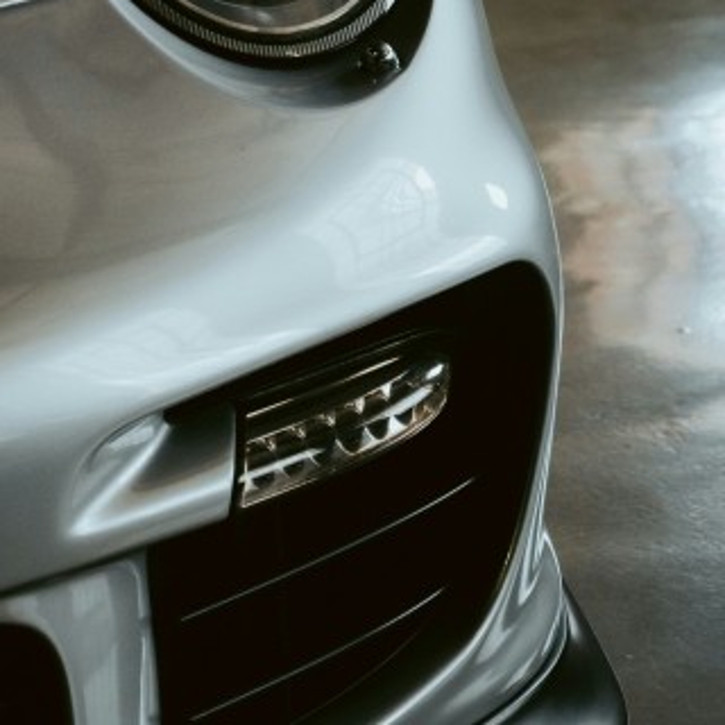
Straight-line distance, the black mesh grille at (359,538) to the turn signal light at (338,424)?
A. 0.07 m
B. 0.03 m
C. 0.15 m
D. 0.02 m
A
